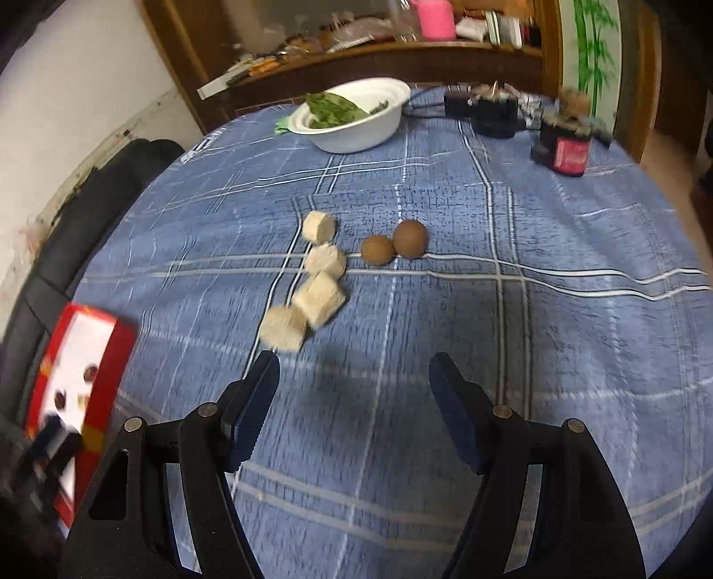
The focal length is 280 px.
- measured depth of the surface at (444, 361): 3.9 in
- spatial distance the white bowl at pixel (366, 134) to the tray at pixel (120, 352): 13.3 in
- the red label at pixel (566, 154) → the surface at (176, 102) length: 68.3 in
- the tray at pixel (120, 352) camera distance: 7.6 in
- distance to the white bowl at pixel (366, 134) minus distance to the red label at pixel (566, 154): 3.1 in
